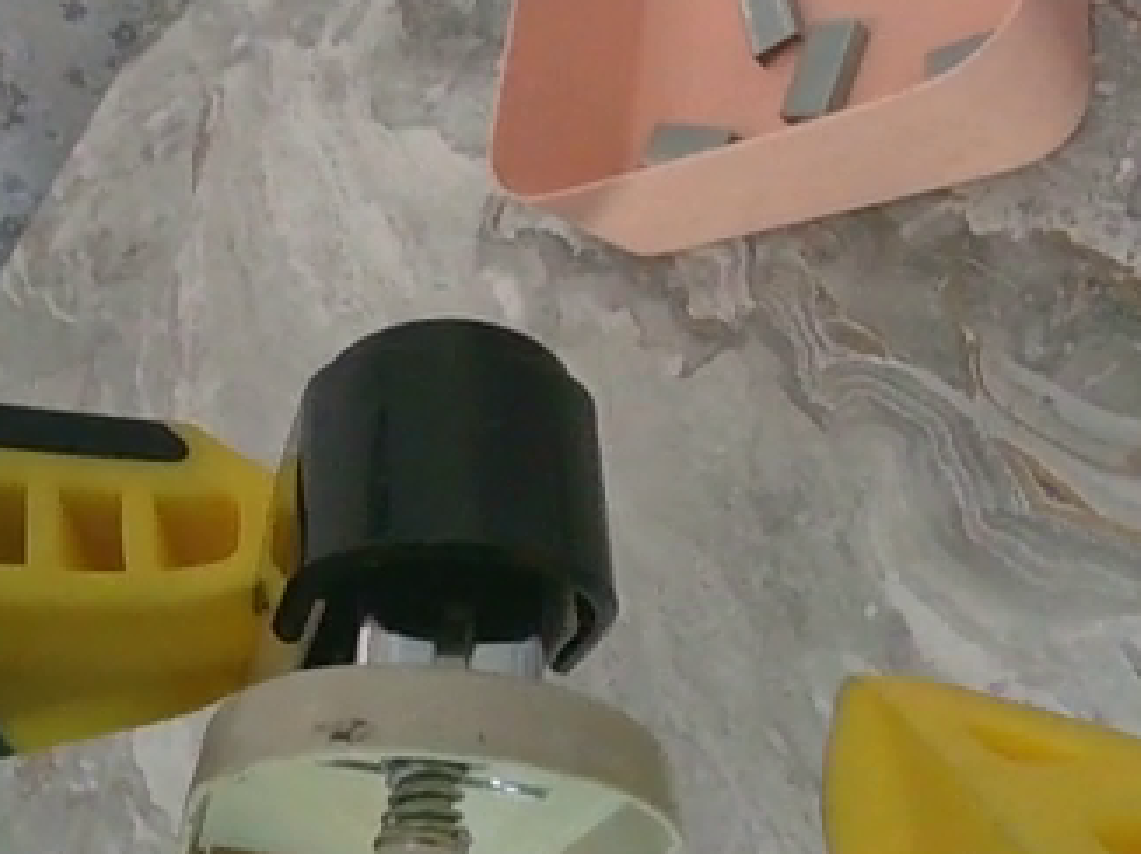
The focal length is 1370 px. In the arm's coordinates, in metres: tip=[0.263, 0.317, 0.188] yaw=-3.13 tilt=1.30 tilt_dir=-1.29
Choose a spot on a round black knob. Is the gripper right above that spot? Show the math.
Round black knob: at (446, 488)
Where the gripper would land: (604, 836)
Error right in the image ≈ 0.001 m
Error up in the image ≈ 0.023 m
Image right, in the arm's axes = (cos(yaw), sin(yaw)) = (cos(-3.13), sin(-3.13)) = (-1.000, -0.012)
Image up, in the arm's axes = (-sin(yaw), cos(yaw)) = (0.012, -1.000)
Move = error right * image right + error up * image up = 0.001 * (-1.000, -0.012) + 0.023 * (0.012, -1.000) = (-0.001, -0.023) m
Goal = tip + move = (0.263, 0.317) + (-0.001, -0.023) = (0.262, 0.294) m
Distance to move = sqrt((-0.001)^2 + (-0.023)^2) = 0.023 m
Lined up (within 0.02 m)? 0.023 >= 0.02, so no
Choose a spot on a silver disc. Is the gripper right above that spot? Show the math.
Silver disc: at (428, 789)
Where the gripper would land: (604, 836)
Error right in the image ≈ -0.014 m
Error up in the image ≈ 0.006 m
Image right, in the arm's axes = (cos(yaw), sin(yaw)) = (cos(-3.13), sin(-3.13)) = (-1.000, -0.012)
Image up, in the arm's axes = (-sin(yaw), cos(yaw)) = (0.012, -1.000)
Move = error right * image right + error up * image up = -0.014 * (-1.000, -0.012) + 0.006 * (0.012, -1.000) = (0.014, -0.006) m
Goal = tip + move = (0.263, 0.317) + (0.014, -0.006) = (0.277, 0.311) m
Distance to move = sqrt(0.014^2 + (-0.006)^2) = 0.015 m
Lined up (within 0.02 m)? 0.015 < 0.02, so yes
